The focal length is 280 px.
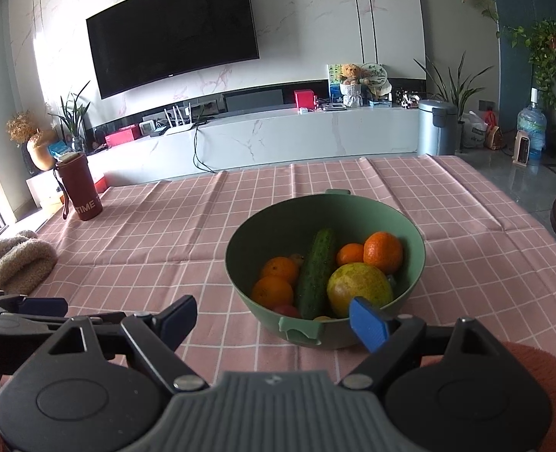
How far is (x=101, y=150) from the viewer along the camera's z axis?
1821 millimetres

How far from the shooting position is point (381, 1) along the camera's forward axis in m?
1.399

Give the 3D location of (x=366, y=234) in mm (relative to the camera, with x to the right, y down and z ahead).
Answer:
(105, 10, 332)

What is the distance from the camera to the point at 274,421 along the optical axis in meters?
0.044

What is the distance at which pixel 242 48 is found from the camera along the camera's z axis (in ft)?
5.044

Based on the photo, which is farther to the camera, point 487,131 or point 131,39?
point 487,131

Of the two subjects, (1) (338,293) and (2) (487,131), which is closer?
(1) (338,293)

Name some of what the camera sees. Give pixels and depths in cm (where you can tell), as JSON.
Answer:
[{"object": "green bowl", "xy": [278, 219], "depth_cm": 34.3}, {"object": "pink checked tablecloth", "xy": [163, 242], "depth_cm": 44.8}, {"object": "cucumber", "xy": [317, 268], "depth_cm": 29.7}, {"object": "TV console", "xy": [278, 134], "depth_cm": 171.7}, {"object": "metal bin", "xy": [437, 127], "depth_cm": 132.4}, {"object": "yellow-green round fruit", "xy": [359, 290]}]

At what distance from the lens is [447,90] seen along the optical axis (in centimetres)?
163.4

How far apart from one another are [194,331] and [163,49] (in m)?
1.873

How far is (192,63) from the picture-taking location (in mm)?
1578

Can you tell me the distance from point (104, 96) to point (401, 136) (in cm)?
208.9

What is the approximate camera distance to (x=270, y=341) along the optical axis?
0.271m

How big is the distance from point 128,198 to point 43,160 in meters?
1.968

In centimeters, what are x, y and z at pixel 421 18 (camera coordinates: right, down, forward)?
(100.9, -145.9, 143.4)

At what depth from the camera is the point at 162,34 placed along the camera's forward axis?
1449 mm

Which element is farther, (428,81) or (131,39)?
(428,81)

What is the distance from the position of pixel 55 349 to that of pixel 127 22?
2.138 m
